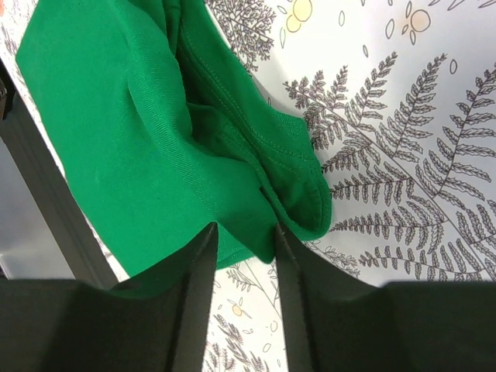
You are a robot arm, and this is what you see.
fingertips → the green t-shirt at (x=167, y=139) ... 2 inches
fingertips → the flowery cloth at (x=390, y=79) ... 4 inches
